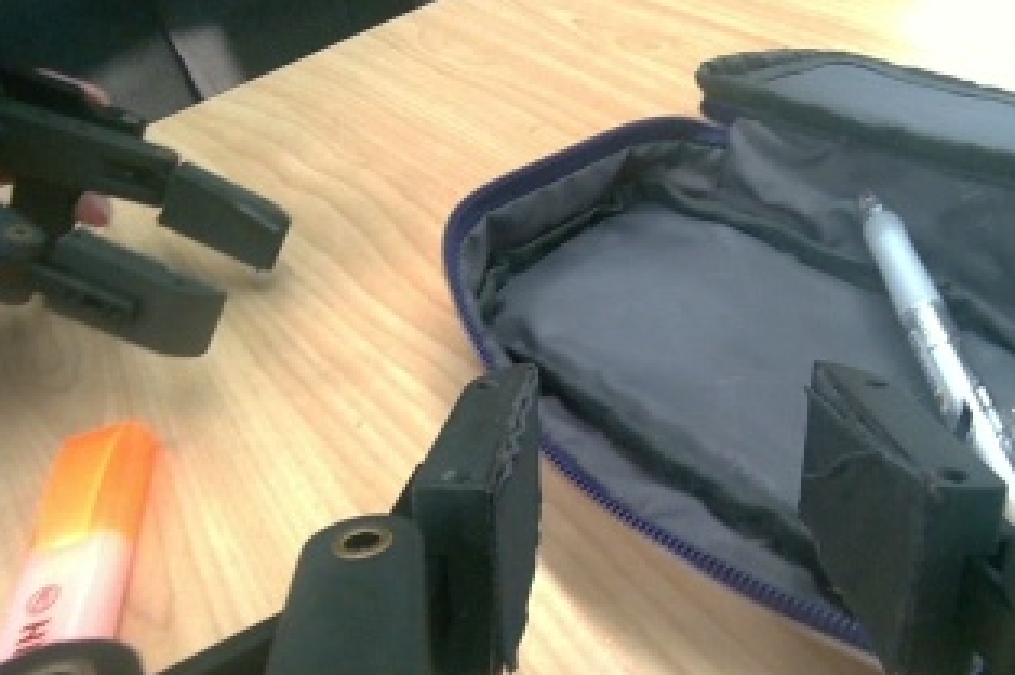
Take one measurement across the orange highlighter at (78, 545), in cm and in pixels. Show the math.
Actual size ≈ 2.4 cm
Endpoints: (38, 533), (128, 561)
Size in the image = √((128 - 38)² + (561 - 533)²) = 94 px
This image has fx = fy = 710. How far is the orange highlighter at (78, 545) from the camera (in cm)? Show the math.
Distance = focal length · actual size / size in the image = 710 · 2.4 / 94 = 18.1 cm
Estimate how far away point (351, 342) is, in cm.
24.0
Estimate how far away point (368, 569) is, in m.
0.064
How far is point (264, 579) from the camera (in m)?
0.184
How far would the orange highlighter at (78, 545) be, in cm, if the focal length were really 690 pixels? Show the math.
Distance = focal length · actual size / size in the image = 690 · 2.4 / 94 = 17.6 cm
